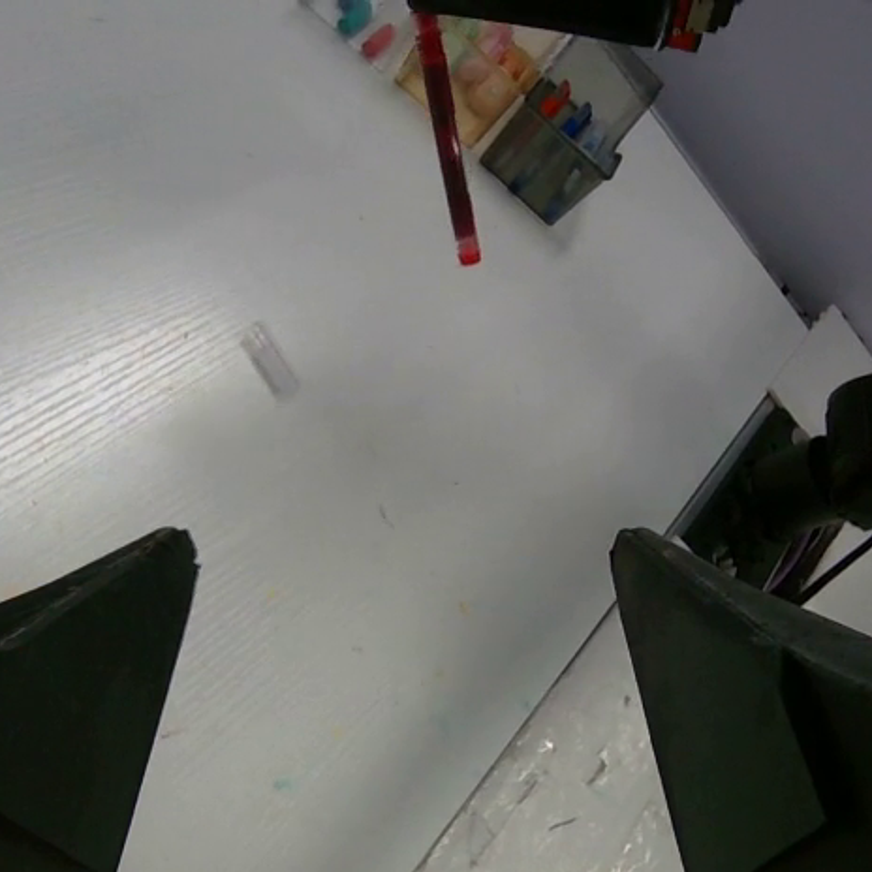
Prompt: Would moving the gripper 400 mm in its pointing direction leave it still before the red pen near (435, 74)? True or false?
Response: False

